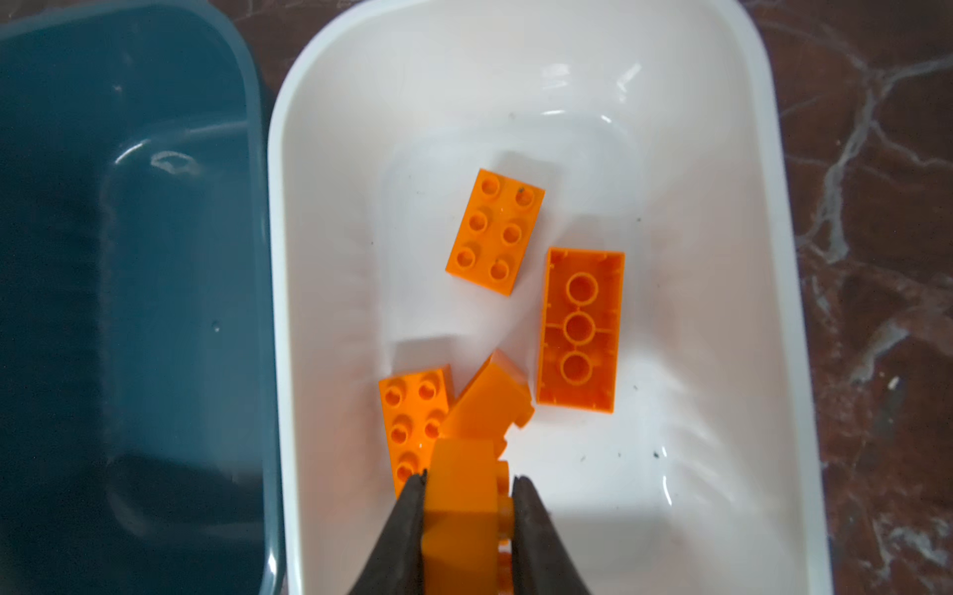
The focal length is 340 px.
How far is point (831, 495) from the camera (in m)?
0.150
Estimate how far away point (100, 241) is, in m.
0.198
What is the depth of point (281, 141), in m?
0.119
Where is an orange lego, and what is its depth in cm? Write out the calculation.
Pixel: (501, 213)
Endpoints: (462, 221), (527, 243)
Size in pixels = √((527 - 462)² + (243 - 221)²) = 69 px
Real size ≈ 3.1 cm
Distance = focal length × real size / size in pixels = 340 × 3.1 / 69 = 15.3 cm
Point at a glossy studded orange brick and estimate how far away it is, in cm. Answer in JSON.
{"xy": [415, 395], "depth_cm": 15.5}
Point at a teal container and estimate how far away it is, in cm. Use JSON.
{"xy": [140, 474], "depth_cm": 19.3}
